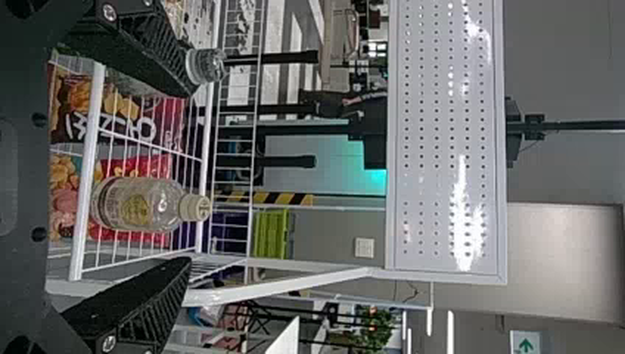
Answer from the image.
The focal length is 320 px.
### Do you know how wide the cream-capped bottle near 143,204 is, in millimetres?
61 millimetres

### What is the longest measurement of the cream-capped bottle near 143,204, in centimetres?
13.0 centimetres

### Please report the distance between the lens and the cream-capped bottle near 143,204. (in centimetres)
34.2 centimetres

